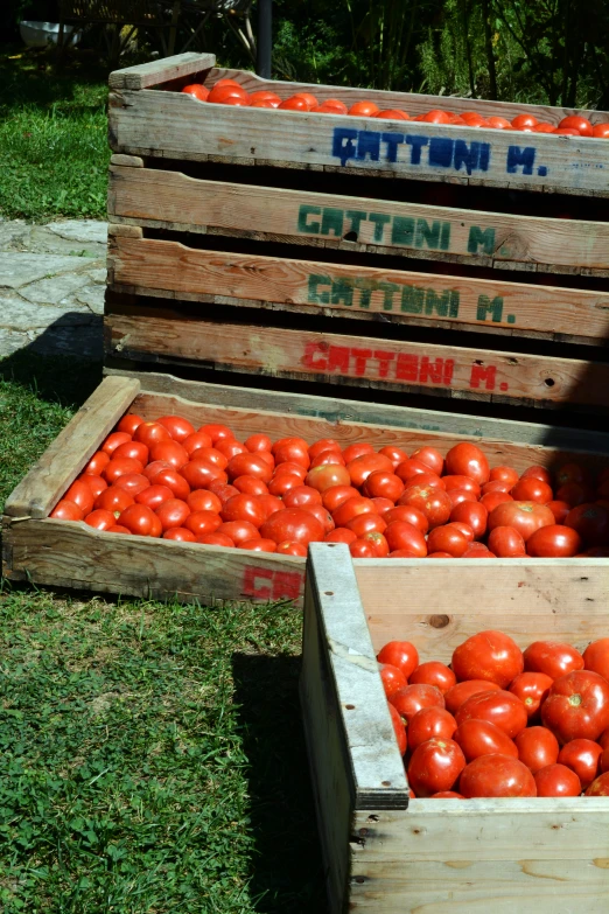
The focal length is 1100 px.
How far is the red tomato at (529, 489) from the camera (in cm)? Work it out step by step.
Endpoints: (510, 490), (552, 495)
Actual span ≈ 15.2 cm
Span in the image = √((552 - 510)² + (495 - 490)²) = 42 px
Distance from the camera = focal length · actual span / span in the image = 1100 · 15.2 / 42 = 398.1 cm
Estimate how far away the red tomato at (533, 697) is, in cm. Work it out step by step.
Endpoints: (549, 676), (529, 717)
Actual span ≈ 11.5 cm
Span in the image = √((549 - 529)² + (717 - 676)²) = 46 px
Distance from the camera = focal length · actual span / span in the image = 1100 · 11.5 / 46 = 275.0 cm
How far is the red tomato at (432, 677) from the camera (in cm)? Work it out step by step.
Endpoints: (414, 670), (456, 683)
Actual span ≈ 11.2 cm
Span in the image = √((456 - 414)² + (683 - 670)²) = 44 px
Distance from the camera = focal length · actual span / span in the image = 1100 · 11.2 / 44 = 280.0 cm
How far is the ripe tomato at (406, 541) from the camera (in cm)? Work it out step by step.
Endpoints: (386, 539), (425, 539)
Actual span ≈ 12.6 cm
Span in the image = 425 - 386 = 39 px
Distance from the camera = focal length · actual span / span in the image = 1100 · 12.6 / 39 = 355.4 cm
